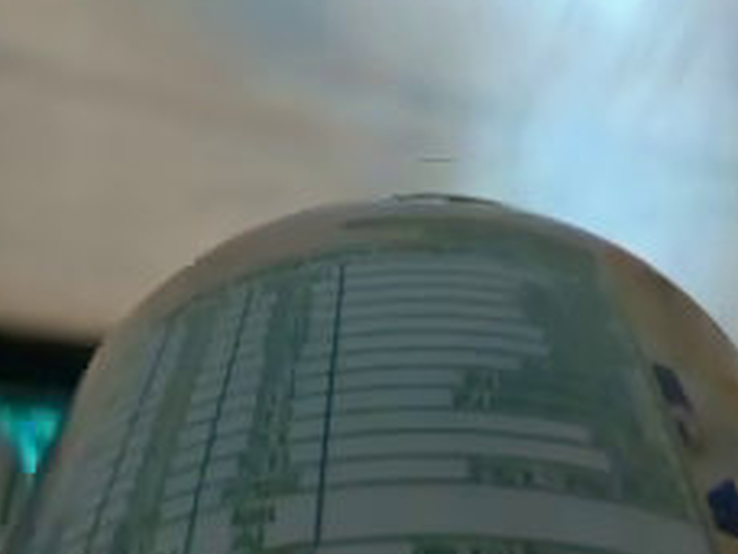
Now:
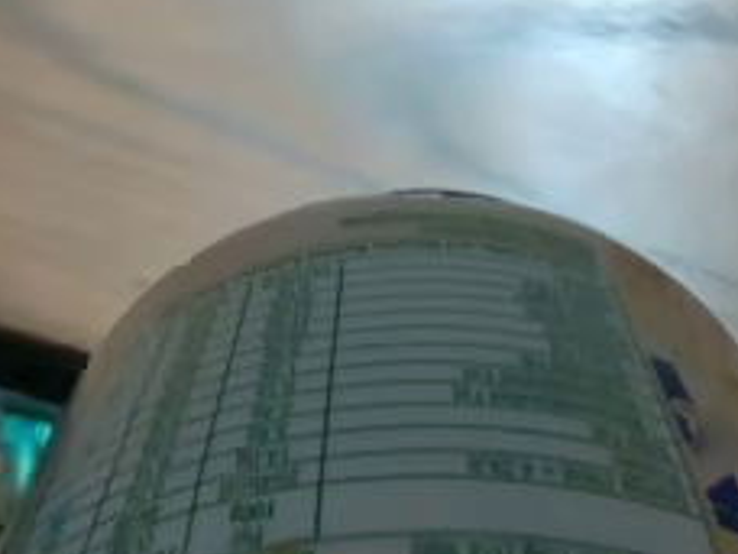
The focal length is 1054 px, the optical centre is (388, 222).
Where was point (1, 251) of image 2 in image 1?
out of view
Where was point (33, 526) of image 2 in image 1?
on the gripper
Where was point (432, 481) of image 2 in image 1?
on the gripper
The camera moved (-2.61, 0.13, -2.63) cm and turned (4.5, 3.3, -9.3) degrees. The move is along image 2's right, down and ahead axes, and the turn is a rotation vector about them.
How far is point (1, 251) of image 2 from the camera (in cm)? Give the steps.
Same point in image 1: out of view, so can't triangulate
Depth by eye ~ 31.8 cm
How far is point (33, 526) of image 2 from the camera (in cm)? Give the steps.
Same point in image 1: it moves with the camera, so can't triangulate
Depth by eye ~ 7.0 cm
